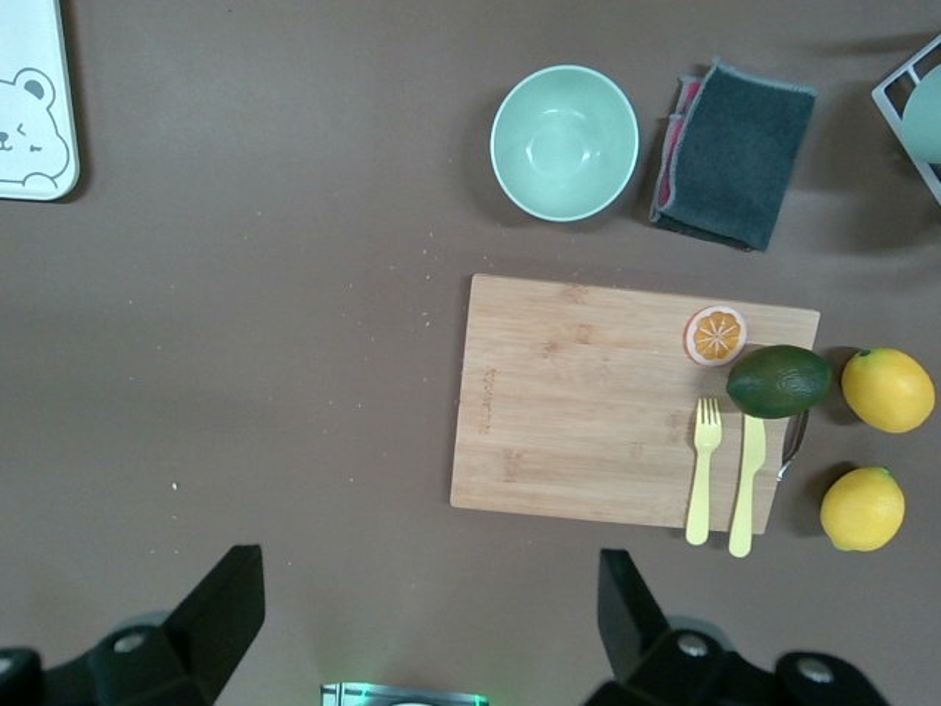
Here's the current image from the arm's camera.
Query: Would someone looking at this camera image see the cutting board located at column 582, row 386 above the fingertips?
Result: yes
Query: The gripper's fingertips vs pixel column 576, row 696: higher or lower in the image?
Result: higher
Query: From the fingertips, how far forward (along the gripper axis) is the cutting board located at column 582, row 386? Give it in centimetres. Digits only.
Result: 38.5
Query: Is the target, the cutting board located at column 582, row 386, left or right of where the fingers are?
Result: right
